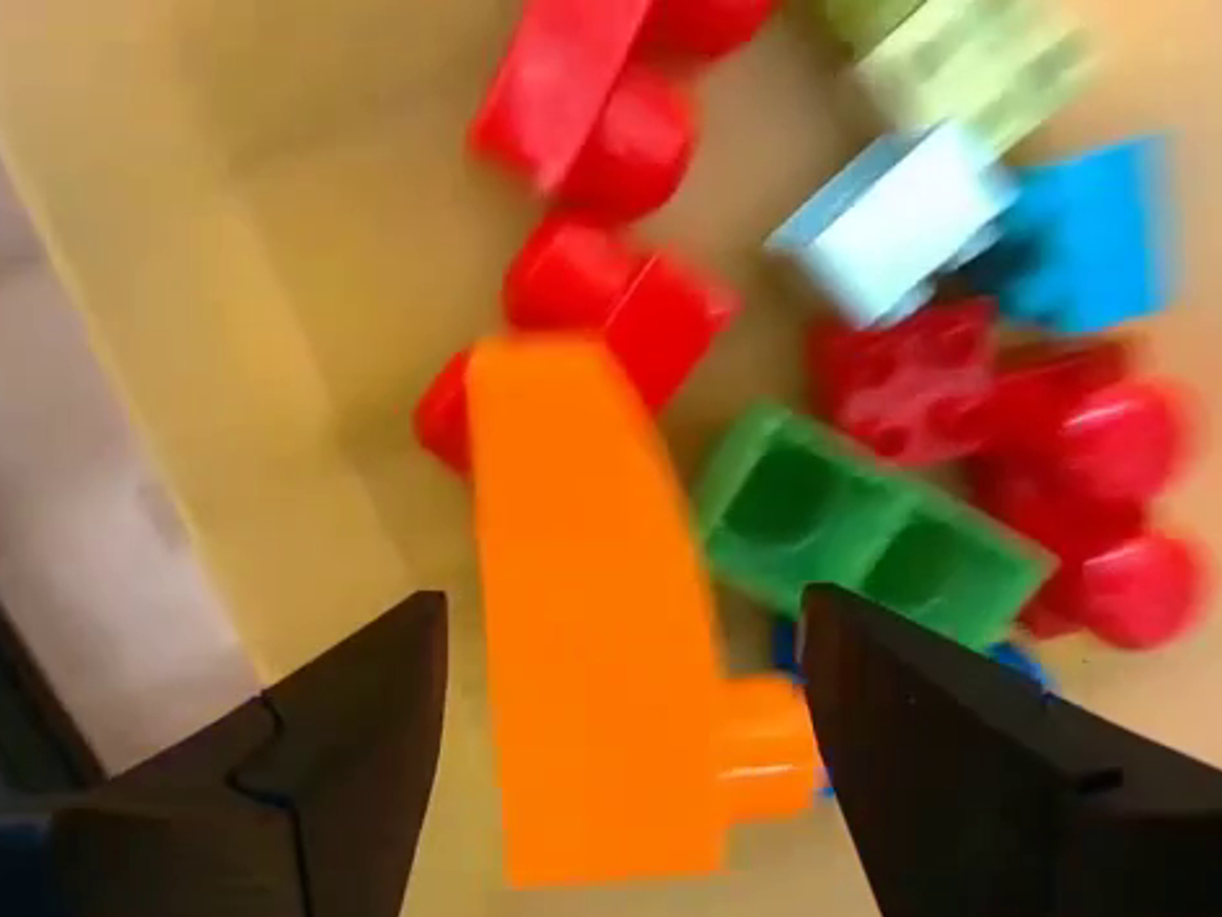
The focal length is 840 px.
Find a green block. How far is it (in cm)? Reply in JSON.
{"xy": [853, 519], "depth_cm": 16.2}
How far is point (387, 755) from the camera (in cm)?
7.8
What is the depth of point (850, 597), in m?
0.102
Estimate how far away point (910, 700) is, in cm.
7.9
